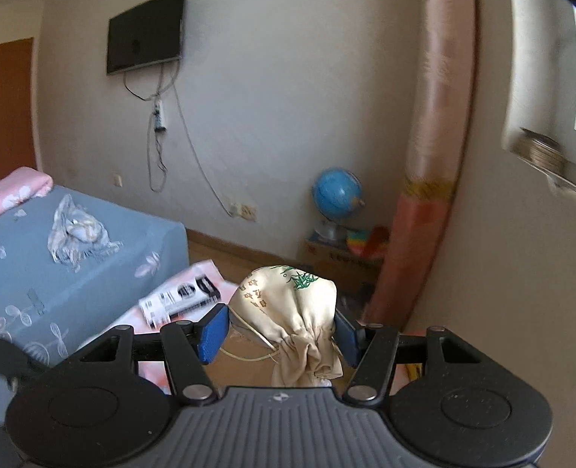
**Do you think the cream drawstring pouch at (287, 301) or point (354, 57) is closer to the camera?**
the cream drawstring pouch at (287, 301)

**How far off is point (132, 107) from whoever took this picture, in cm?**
147.4 cm

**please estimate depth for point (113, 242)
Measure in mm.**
817 mm

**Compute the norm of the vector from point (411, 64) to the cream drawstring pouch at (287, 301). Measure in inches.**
44.9 in

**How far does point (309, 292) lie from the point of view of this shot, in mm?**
139 mm

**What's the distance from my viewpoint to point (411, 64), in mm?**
885 mm

